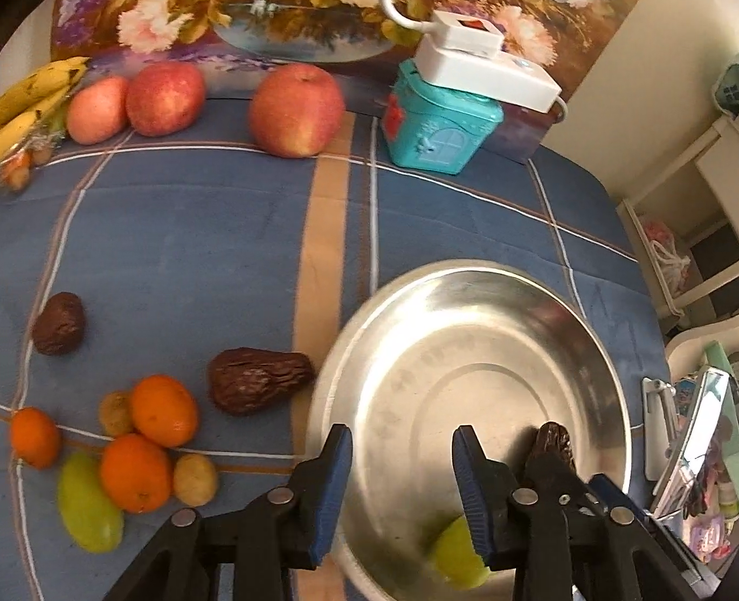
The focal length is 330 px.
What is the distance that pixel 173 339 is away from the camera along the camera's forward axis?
0.532ft

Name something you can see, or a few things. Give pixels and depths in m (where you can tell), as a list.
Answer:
- teal house-shaped box (439, 128): 0.234 m
- green fruit (455, 557): 0.123 m
- wrinkled dark brown fruit (553, 441): 0.176 m
- white power strip (479, 69): 0.190 m
- steel bowl (501, 312): 0.219 m
- green mango (89, 503)

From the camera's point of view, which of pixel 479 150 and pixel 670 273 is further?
pixel 670 273

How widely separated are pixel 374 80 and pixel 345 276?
0.700 feet

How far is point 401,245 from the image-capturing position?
22.5 cm

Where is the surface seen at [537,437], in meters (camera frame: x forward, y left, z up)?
(0.187, -0.112, -0.090)

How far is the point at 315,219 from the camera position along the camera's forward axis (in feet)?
0.710

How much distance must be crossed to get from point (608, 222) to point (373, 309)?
0.400 metres

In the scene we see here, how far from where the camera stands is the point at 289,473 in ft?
0.491

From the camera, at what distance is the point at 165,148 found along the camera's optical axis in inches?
8.62

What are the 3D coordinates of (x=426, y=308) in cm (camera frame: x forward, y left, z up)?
(19.9, -3.5, -0.5)

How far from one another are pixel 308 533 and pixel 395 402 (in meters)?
0.125

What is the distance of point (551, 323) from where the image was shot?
21.8 centimetres

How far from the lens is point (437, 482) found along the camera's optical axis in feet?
0.546

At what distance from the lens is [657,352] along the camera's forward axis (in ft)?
0.933

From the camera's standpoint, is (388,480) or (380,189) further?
(380,189)

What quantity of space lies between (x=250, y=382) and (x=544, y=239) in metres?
0.286

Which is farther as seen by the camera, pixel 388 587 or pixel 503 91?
pixel 503 91
